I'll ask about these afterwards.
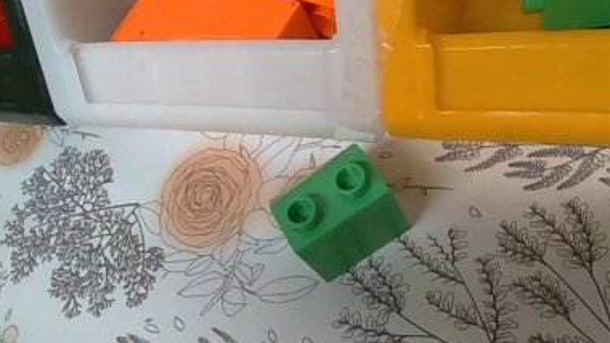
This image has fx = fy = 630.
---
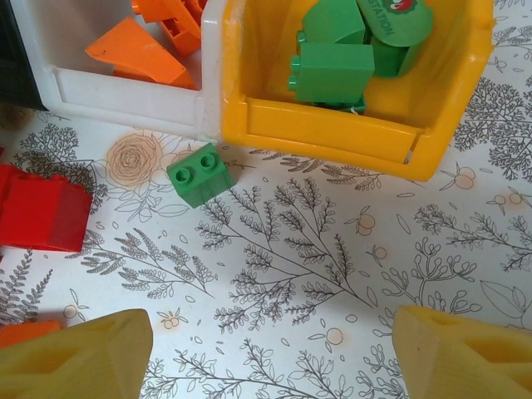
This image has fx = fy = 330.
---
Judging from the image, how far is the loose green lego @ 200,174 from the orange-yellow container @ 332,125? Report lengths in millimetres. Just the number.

78

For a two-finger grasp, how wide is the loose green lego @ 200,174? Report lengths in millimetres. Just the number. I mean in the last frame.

31

